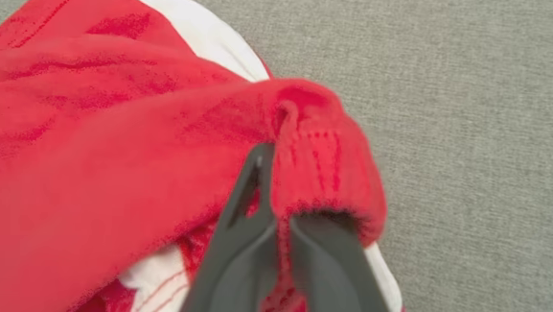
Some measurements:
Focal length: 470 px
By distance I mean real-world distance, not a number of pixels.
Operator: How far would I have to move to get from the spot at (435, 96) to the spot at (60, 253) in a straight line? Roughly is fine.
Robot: 7 in.
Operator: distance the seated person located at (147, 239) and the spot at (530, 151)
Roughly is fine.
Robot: I can't find the seated person in this picture.
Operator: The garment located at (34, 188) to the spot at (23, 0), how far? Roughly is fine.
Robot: 7 in.
